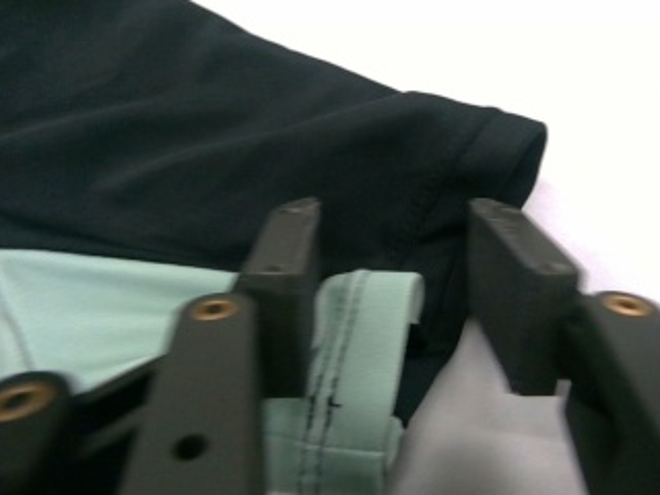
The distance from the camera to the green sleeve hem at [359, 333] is 8.2 cm.
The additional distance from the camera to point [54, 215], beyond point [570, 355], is 4.4 cm.
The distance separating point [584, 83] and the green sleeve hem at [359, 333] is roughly 10.7 cm.
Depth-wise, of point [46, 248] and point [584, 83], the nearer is point [46, 248].
